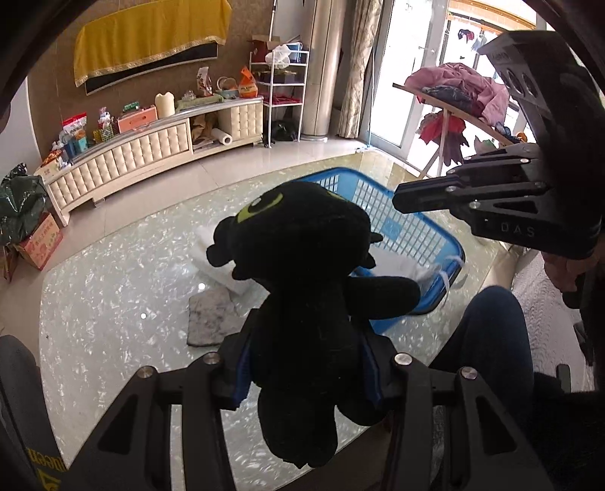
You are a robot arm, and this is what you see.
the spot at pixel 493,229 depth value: 0.089m
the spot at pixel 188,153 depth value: 1.352m
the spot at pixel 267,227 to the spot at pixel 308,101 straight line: 2.005m
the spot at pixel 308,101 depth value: 1.637m
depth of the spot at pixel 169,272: 0.353m
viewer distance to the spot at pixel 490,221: 0.089m
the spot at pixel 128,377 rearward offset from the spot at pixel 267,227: 0.141m
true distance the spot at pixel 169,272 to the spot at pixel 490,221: 0.428m
